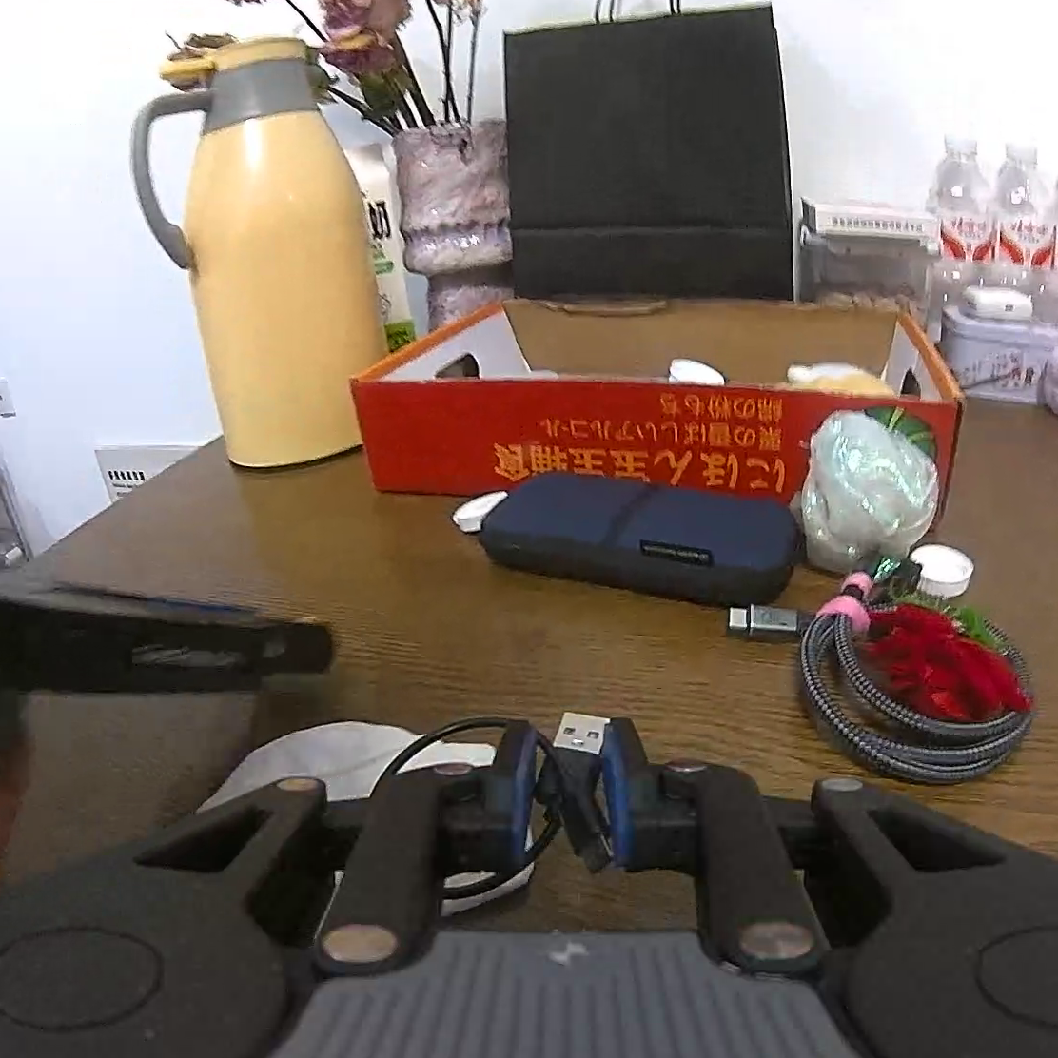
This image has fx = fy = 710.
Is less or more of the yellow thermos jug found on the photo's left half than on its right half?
more

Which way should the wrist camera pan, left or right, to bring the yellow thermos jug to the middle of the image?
left

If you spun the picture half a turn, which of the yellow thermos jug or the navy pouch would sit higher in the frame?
the navy pouch

